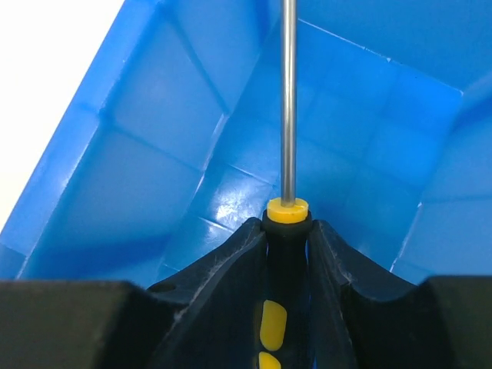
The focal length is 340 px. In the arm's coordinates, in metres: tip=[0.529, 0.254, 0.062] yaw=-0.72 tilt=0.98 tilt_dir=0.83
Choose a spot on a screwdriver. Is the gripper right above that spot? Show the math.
Screwdriver: at (287, 154)
Going straight down, the gripper lands at: (285, 224)
Gap right in the image ≈ 0.000 m
Gap up in the image ≈ 0.027 m
Image right, in the arm's axes = (cos(yaw), sin(yaw)) = (cos(-0.72), sin(-0.72)) = (0.752, -0.659)
Image up, in the arm's axes = (-sin(yaw), cos(yaw)) = (0.659, 0.752)
Move = gap right × image right + gap up × image up = 0.000 × (0.752, -0.659) + 0.027 × (0.659, 0.752) = (0.018, 0.020) m
Target = tip + move = (0.529, 0.254) + (0.018, 0.020) = (0.547, 0.274) m
Distance to move = √(0.018² + 0.020²) = 0.027 m
Lined up (within 0.02 m)? 0.027 ≥ 0.02, so no
